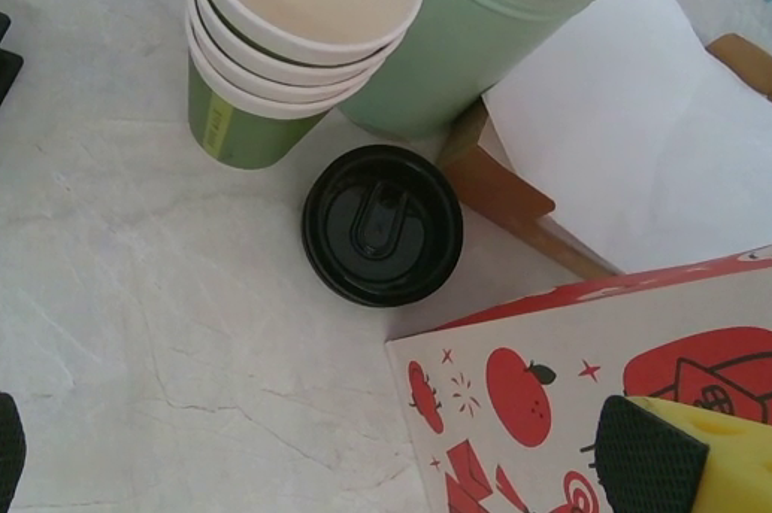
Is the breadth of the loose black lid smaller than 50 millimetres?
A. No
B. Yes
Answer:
A
